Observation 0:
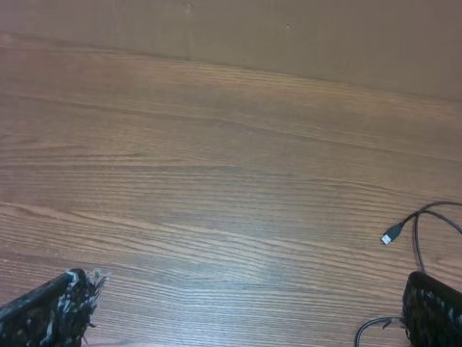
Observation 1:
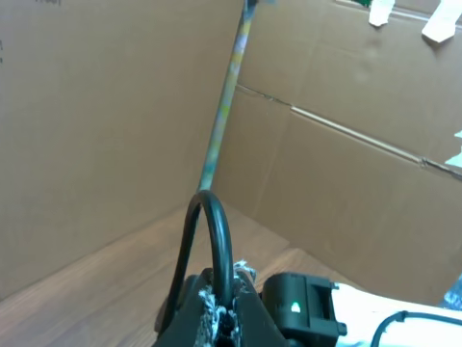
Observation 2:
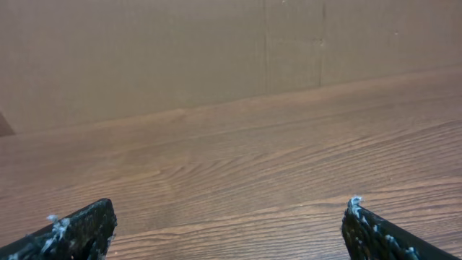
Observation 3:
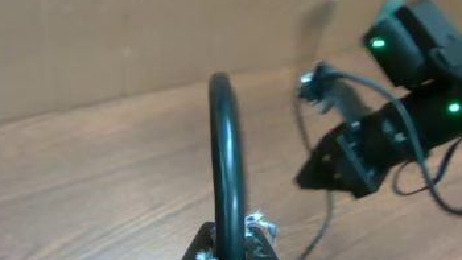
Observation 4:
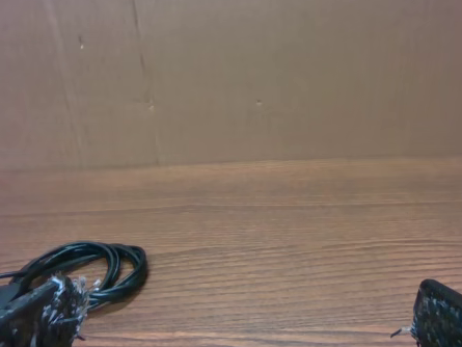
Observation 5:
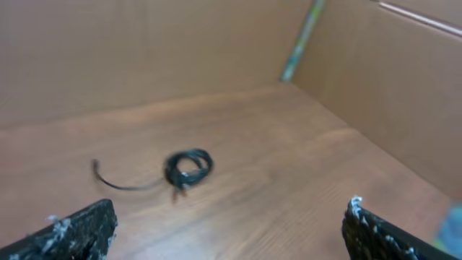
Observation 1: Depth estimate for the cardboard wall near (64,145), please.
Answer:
65.1 centimeters
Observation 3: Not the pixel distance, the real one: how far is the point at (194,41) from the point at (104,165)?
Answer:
29.9 centimeters
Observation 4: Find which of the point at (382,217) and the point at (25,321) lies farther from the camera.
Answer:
the point at (382,217)
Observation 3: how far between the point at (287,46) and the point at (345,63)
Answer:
18.8 centimeters
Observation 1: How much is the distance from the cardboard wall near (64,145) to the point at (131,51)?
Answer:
24.6 centimeters
